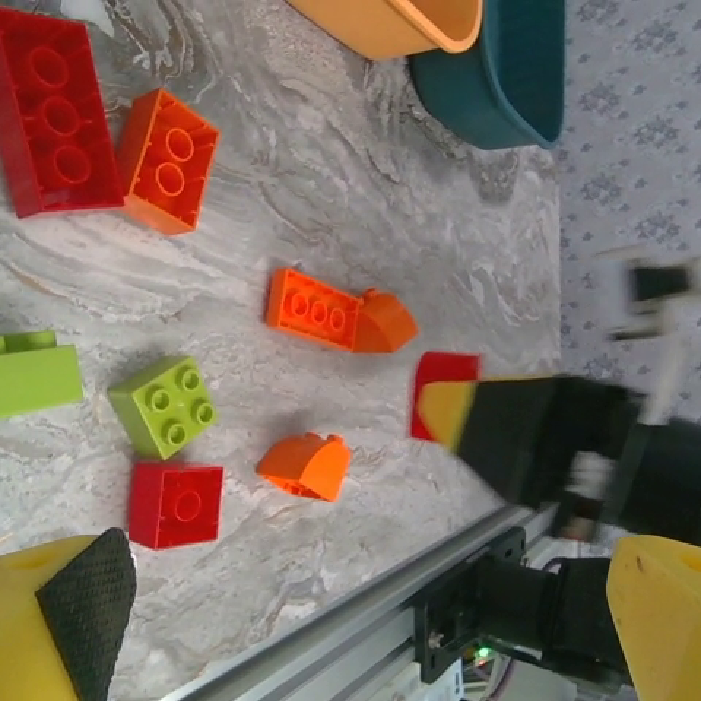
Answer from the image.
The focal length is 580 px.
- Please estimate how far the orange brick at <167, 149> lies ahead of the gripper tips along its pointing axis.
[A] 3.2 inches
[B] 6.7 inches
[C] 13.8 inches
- B
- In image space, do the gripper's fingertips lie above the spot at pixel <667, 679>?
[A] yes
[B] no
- A
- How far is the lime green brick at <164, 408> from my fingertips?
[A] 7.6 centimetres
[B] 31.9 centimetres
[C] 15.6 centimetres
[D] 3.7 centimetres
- C
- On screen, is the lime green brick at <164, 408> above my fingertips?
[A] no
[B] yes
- B
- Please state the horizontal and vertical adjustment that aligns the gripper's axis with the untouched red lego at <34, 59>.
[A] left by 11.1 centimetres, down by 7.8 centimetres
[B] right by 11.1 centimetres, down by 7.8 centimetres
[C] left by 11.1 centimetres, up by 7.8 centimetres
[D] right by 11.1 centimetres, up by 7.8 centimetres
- C
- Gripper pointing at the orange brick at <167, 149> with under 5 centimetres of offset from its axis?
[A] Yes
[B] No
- B
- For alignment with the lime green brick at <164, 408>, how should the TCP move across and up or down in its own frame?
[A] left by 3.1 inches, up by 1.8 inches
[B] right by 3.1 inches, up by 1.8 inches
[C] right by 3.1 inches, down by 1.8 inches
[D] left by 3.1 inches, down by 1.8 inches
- D
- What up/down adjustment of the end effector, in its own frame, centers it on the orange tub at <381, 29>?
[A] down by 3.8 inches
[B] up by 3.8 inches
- B
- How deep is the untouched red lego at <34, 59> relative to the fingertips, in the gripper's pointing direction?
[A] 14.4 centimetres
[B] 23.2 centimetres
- A
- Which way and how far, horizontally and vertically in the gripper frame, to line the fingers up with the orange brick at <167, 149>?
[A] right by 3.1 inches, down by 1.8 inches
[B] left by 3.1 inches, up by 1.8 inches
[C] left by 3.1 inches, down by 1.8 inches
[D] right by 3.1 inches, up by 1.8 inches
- B
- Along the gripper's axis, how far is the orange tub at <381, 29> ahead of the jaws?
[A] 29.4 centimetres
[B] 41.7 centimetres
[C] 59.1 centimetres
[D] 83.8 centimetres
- A
